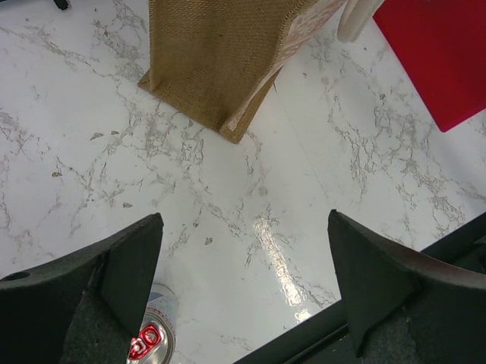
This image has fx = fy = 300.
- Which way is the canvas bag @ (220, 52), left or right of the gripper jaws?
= left
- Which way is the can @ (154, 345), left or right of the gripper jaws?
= left
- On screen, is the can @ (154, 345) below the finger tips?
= yes
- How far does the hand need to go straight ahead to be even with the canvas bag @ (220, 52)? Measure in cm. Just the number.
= 20.3
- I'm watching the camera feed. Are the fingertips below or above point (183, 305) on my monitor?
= above
